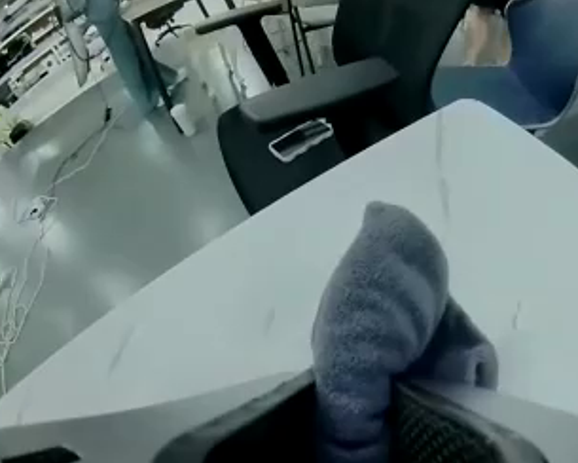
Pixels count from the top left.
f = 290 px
<question>Please tell me the depth of the spot at (397, 359) as seen from the camera. In centimetres, please.</question>
<answer>approx. 8.3 centimetres</answer>
<question>i need the depth for the spot at (559, 238)
In centimetres, please.</question>
<answer>approx. 17.0 centimetres</answer>
<question>Locate the cloth with one point.</question>
<answer>(376, 295)</answer>
